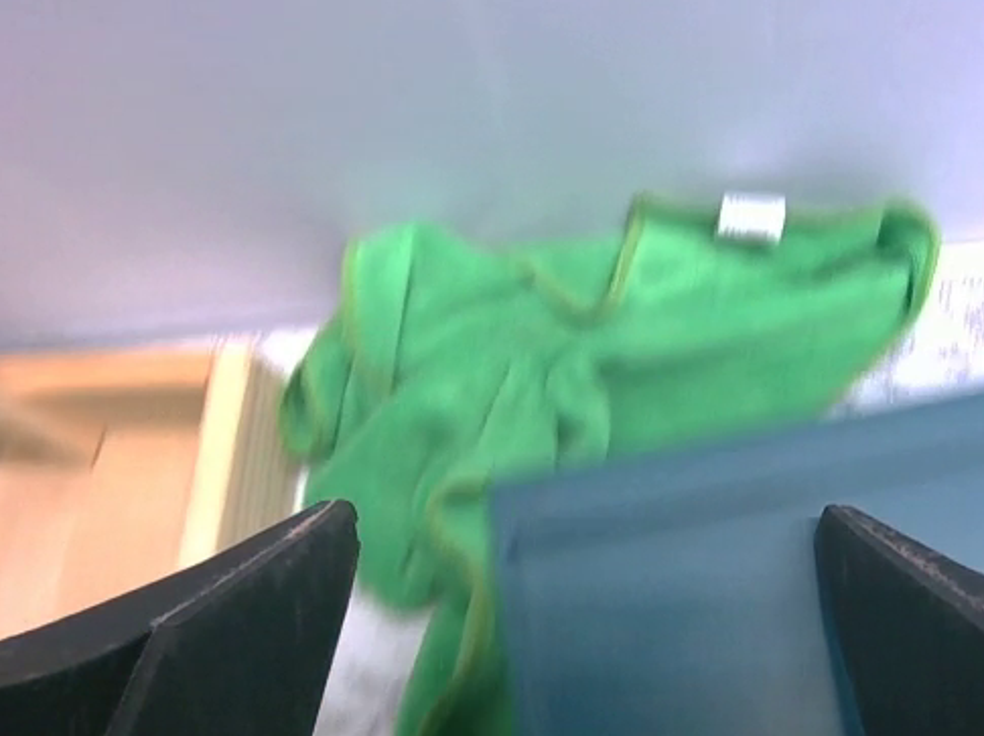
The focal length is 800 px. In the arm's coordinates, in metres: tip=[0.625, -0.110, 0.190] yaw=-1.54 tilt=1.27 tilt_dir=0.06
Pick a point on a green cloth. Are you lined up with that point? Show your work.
Green cloth: at (467, 368)
Where the gripper would land if lowered straight down: (589, 534)
Offset right in the image ≈ -0.062 m
Offset up in the image ≈ 0.101 m
Image right, in the arm's axes = (cos(yaw), sin(yaw)) = (cos(-1.54), sin(-1.54)) = (0.031, -1.000)
Image up, in the arm's axes = (-sin(yaw), cos(yaw)) = (1.000, 0.031)
Move = offset right × image right + offset up × image up = -0.062 × (0.031, -1.000) + 0.101 × (1.000, 0.031) = (0.099, 0.065) m
Goal = tip + move = (0.625, -0.110) + (0.099, 0.065) = (0.724, -0.045) m
Distance to move = √(0.099² + 0.065²) = 0.118 m
Lined up (within 0.02 m)? 0.118 ≥ 0.02, so no
